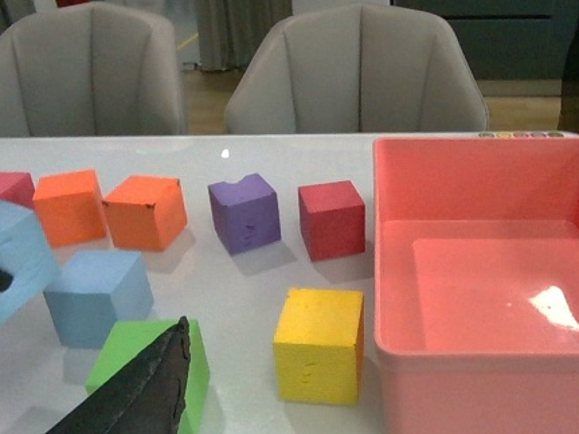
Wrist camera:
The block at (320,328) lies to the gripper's left.
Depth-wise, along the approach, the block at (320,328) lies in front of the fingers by twenty-two centimetres.
